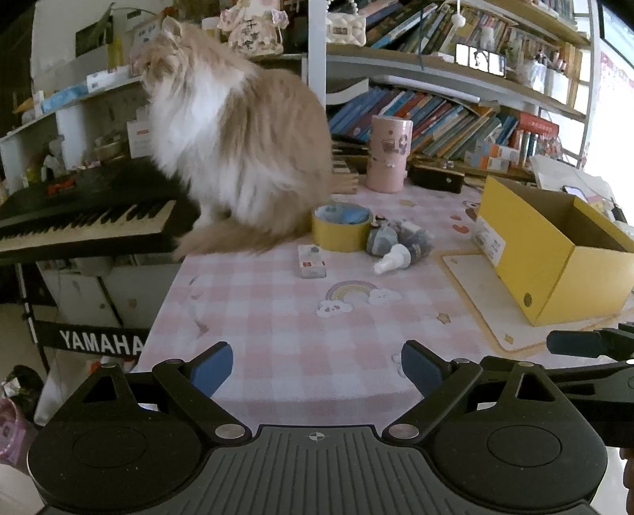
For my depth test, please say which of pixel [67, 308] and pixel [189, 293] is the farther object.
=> pixel [67, 308]
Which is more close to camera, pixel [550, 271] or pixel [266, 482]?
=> pixel [266, 482]
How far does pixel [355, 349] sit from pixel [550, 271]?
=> roughly 240 millimetres
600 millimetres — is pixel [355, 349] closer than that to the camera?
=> yes
